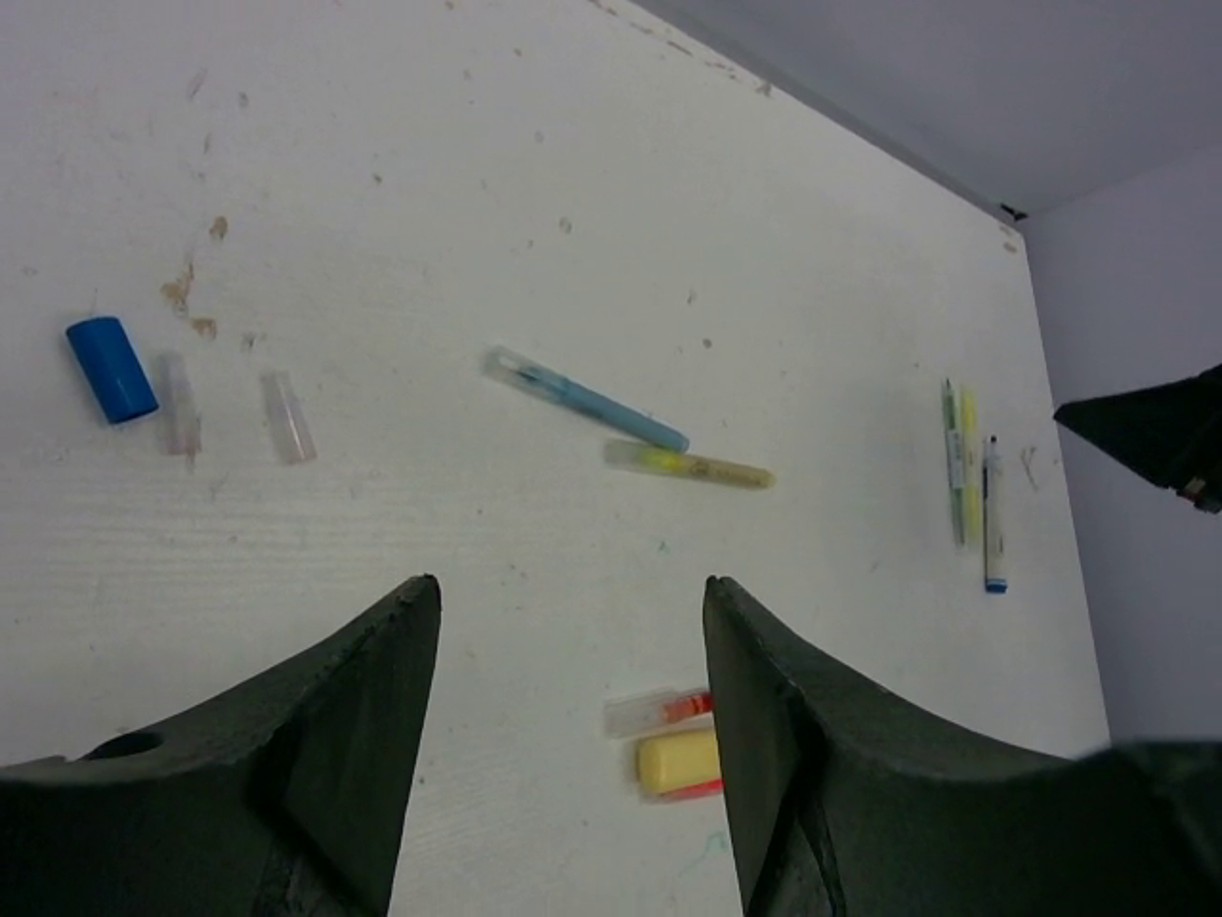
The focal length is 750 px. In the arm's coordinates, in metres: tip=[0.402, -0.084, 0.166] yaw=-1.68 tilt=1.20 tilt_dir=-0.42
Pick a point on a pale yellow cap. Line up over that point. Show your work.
Pale yellow cap: pixel (678, 761)
Where the gripper would land: (326, 616)
Error right in the image ≈ 0.160 m
Error up in the image ≈ -0.061 m
Image right, in the arm's axes = (cos(yaw), sin(yaw)) = (cos(-1.68), sin(-1.68)) = (-0.109, -0.994)
Image up, in the arm's axes = (-sin(yaw), cos(yaw)) = (0.994, -0.109)
Move = error right × image right + error up × image up = 0.160 × (-0.109, -0.994) + (-0.061) × (0.994, -0.109) = (-0.078, -0.152) m
Goal = tip + move = (0.402, -0.084) + (-0.078, -0.152) = (0.324, -0.236) m
Distance to move = √((-0.078)² + (-0.152)²) = 0.171 m
Already lined up (within 0.02 m)? 0.171 ≥ 0.02, so no
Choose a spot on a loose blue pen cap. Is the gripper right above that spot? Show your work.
Loose blue pen cap: pixel (111, 367)
Where the gripper would land: (326, 616)
Error right in the image ≈ -0.077 m
Error up in the image ≈ 0.072 m
Image right, in the arm's axes = (cos(yaw), sin(yaw)) = (cos(-1.68), sin(-1.68)) = (-0.109, -0.994)
Image up, in the arm's axes = (-sin(yaw), cos(yaw)) = (0.994, -0.109)
Move = error right × image right + error up × image up = -0.077 × (-0.109, -0.994) + 0.072 × (0.994, -0.109) = (0.080, 0.069) m
Goal = tip + move = (0.402, -0.084) + (0.080, 0.069) = (0.482, -0.015) m
Distance to move = √(0.080² + 0.069²) = 0.106 m
Lined up (within 0.02 m)? 0.106 ≥ 0.02, so no
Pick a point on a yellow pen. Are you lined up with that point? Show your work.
Yellow pen: pixel (692, 465)
Where the gripper would land: (326, 616)
Error right in the image ≈ 0.181 m
Error up in the image ≈ 0.083 m
Image right, in the arm's axes = (cos(yaw), sin(yaw)) = (cos(-1.68), sin(-1.68)) = (-0.109, -0.994)
Image up, in the arm's axes = (-sin(yaw), cos(yaw)) = (0.994, -0.109)
Move = error right × image right + error up × image up = 0.181 × (-0.109, -0.994) + 0.083 × (0.994, -0.109) = (0.063, -0.189) m
Goal = tip + move = (0.402, -0.084) + (0.063, -0.189) = (0.465, -0.273) m
Distance to move = √(0.063² + (-0.189)²) = 0.199 m
Lined up (within 0.02 m)? 0.199 ≥ 0.02, so no
